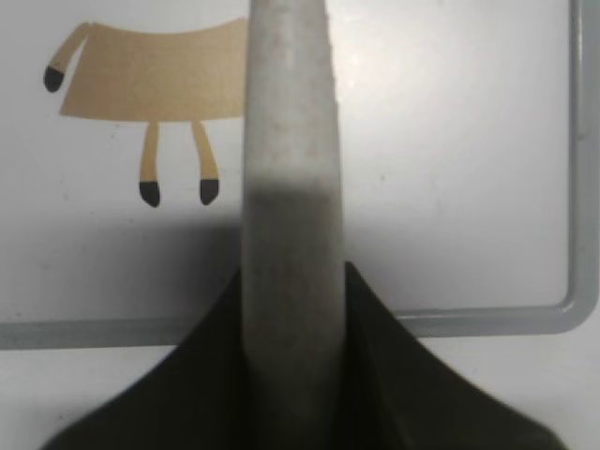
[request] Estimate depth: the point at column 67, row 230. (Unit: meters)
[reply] It's 0.129 meters away.
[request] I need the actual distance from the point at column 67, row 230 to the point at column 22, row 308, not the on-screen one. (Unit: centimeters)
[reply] About 2.7 centimeters.
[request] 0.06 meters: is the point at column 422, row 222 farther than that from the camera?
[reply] Yes.
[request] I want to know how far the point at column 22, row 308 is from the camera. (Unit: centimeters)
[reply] Roughly 13.3 centimeters.
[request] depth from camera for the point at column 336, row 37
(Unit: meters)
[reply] Looks like 0.118 meters.
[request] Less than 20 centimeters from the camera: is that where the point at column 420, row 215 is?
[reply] Yes.
